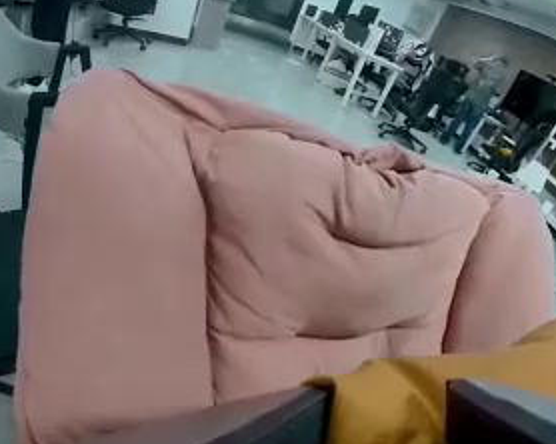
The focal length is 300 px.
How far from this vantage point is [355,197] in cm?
29.7

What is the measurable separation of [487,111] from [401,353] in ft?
16.06

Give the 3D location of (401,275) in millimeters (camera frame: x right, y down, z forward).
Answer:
(143, 64, 334)

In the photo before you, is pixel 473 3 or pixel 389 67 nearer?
pixel 389 67

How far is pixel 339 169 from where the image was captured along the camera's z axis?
299 mm

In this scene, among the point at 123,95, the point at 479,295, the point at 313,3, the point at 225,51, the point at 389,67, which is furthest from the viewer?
the point at 313,3

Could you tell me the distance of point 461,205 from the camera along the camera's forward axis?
0.34m

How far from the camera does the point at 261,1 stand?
185.07 inches

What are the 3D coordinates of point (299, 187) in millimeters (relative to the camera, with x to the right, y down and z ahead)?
(19, -33, 287)

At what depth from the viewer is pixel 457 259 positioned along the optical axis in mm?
364

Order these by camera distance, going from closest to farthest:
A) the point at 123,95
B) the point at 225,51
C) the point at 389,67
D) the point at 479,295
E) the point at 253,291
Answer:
the point at 123,95 < the point at 253,291 < the point at 479,295 < the point at 389,67 < the point at 225,51

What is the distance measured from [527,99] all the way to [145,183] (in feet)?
16.76

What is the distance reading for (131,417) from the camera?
8.12 inches

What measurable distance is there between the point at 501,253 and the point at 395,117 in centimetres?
401.7

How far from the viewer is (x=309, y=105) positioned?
130.13 inches

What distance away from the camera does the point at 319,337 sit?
1.166 feet

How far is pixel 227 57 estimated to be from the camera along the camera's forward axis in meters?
3.85

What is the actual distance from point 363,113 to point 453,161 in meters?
1.37

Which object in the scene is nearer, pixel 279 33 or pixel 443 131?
pixel 443 131

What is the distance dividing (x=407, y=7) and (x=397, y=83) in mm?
2406

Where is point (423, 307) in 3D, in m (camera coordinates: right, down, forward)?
(0.192, 0.118, 0.368)

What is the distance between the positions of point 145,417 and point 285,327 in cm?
16.2

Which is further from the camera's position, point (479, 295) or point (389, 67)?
point (389, 67)
